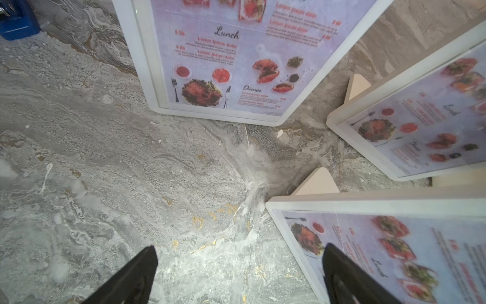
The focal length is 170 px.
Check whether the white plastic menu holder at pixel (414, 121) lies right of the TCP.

Yes

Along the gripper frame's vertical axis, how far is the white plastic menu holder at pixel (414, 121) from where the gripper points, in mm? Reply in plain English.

Estimate: 31 mm up.

